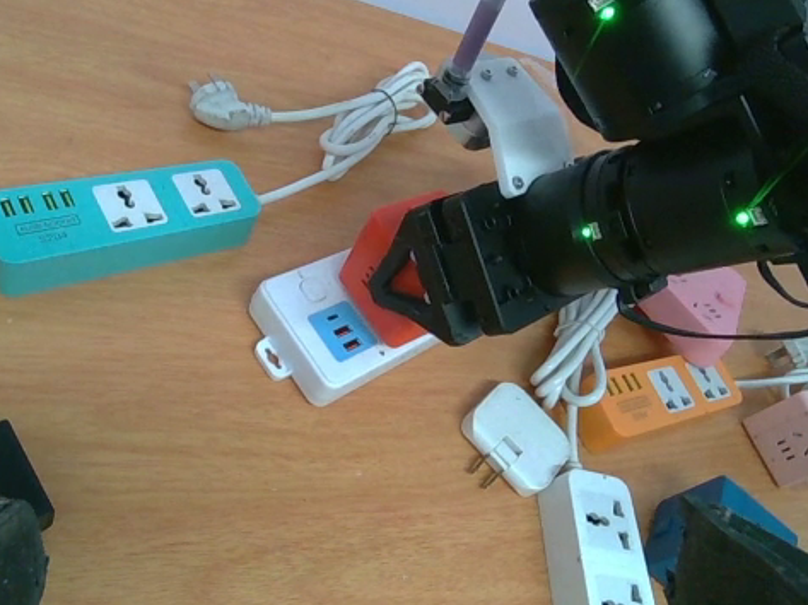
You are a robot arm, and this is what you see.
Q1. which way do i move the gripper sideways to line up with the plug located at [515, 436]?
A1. right

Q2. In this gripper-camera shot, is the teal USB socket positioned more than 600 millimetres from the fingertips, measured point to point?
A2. no

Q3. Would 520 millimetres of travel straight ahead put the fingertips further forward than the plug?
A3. yes

